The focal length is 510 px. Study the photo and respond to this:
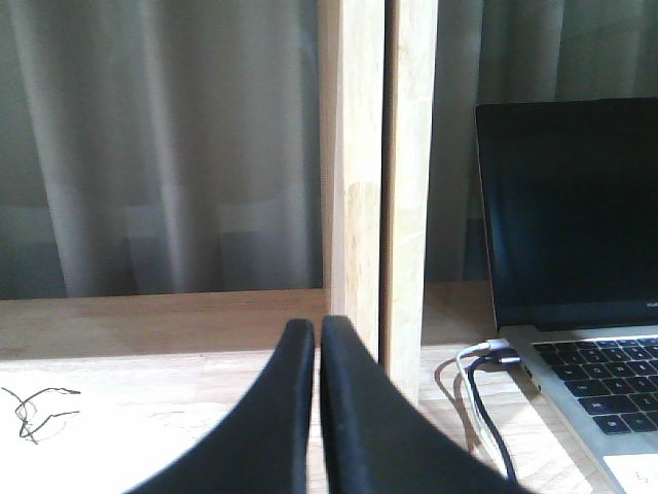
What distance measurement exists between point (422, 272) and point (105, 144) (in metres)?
0.463

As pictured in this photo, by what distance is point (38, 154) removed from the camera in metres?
0.589

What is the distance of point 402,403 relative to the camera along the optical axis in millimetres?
81

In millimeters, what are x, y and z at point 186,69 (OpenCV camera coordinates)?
(-148, -176, 577)

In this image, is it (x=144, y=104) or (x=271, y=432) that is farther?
(x=144, y=104)

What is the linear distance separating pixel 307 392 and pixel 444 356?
38.8 centimetres

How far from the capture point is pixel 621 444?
0.334m

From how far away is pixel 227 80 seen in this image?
58.5 centimetres

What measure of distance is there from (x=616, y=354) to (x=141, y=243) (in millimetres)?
519

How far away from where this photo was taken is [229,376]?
433mm

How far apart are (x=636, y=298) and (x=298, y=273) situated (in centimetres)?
36.5

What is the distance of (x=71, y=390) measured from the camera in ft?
1.386

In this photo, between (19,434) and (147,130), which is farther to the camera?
(147,130)

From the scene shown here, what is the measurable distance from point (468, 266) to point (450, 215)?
0.071 meters

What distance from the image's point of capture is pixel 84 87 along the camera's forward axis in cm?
57.2

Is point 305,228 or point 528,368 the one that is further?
point 305,228

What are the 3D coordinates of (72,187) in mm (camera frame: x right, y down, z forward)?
(-289, -45, 604)

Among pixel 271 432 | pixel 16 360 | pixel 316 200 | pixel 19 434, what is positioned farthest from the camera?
pixel 316 200

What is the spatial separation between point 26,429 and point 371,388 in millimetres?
391

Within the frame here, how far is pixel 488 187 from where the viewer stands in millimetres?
485

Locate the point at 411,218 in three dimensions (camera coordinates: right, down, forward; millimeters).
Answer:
(47, -3, 254)

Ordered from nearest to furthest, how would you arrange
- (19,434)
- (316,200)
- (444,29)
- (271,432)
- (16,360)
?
(271,432) → (19,434) → (16,360) → (444,29) → (316,200)

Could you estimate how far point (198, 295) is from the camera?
59.1 centimetres
